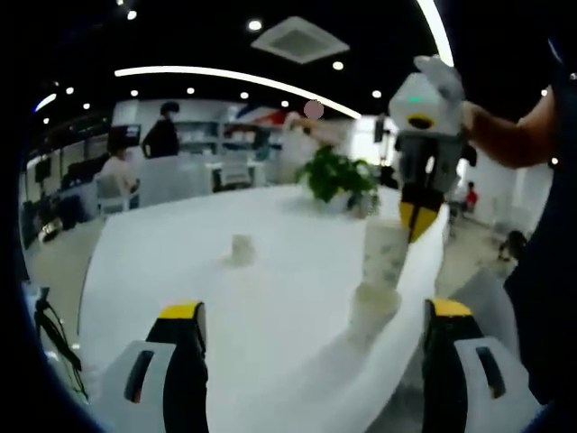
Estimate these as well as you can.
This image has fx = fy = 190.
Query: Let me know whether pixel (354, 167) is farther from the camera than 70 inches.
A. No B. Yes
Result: A
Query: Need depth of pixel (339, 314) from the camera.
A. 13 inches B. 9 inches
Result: A
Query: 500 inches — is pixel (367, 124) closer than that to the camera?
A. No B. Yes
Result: B
